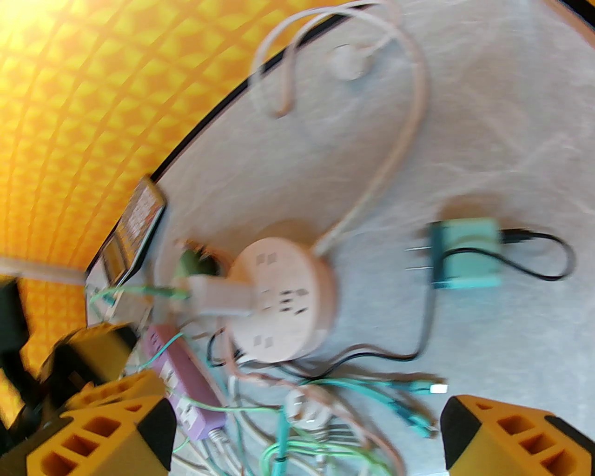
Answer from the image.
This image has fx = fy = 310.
From the camera, how far is the socket @ column 283, row 302?
Approx. 0.234 m.
What distance is there between the purple power strip @ column 181, row 386 and the socket @ column 283, row 302?
Approx. 0.176 m.
Checking: how far is the purple power strip @ column 181, row 386 from my camera right now?
Approx. 0.304 m.
Distance of the spot at column 247, row 230 from the lens?
Approx. 0.311 m.
the spot at column 324, row 324 further from lens than the spot at column 122, row 390
Yes.
Tell me: the spot at column 251, row 137 or the spot at column 382, row 324, which is nearer the camera?
The spot at column 382, row 324.
